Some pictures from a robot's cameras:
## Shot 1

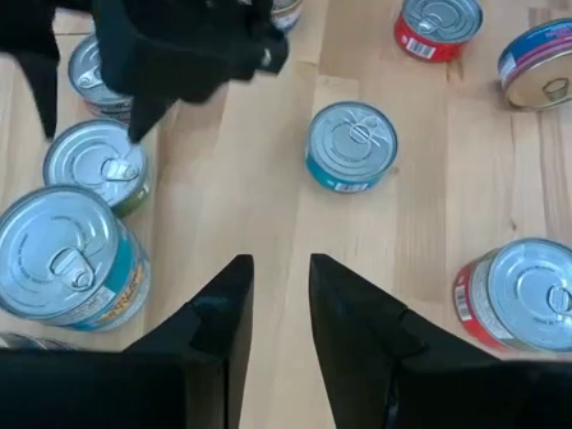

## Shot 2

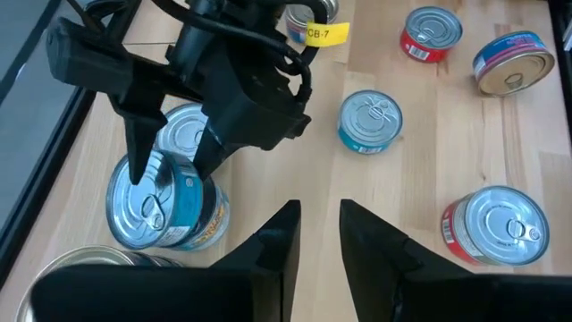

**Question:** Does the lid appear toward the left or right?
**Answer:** left

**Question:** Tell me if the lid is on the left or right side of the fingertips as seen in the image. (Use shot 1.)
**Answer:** left

